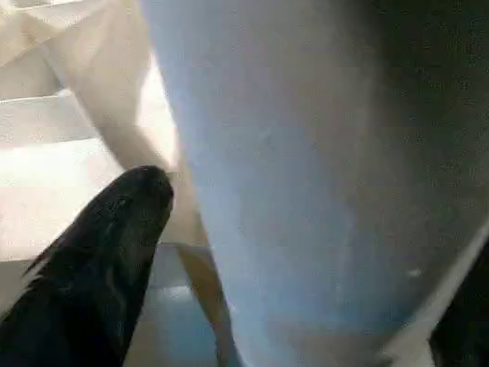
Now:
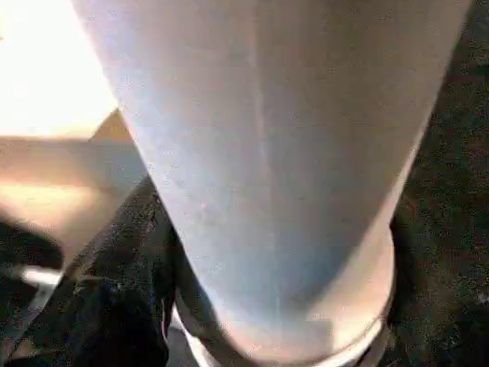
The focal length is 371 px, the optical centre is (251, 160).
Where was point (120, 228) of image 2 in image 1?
on the gripper
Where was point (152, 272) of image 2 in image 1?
on the gripper
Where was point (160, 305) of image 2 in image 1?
on the gripper
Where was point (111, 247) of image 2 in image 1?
on the gripper
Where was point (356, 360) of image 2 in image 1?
out of view
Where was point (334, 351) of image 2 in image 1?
out of view
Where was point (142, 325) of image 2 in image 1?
on the gripper
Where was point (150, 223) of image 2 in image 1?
on the gripper
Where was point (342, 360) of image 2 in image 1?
out of view
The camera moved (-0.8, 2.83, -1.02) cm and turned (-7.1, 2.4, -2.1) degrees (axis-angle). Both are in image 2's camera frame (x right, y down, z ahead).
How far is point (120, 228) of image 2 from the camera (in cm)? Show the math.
Same point in image 1: it moves with the camera, so can't triangulate
Depth by eye ≈ 7.5 cm
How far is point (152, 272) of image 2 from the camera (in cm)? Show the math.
Same point in image 1: it moves with the camera, so can't triangulate
Depth by eye ≈ 7.2 cm
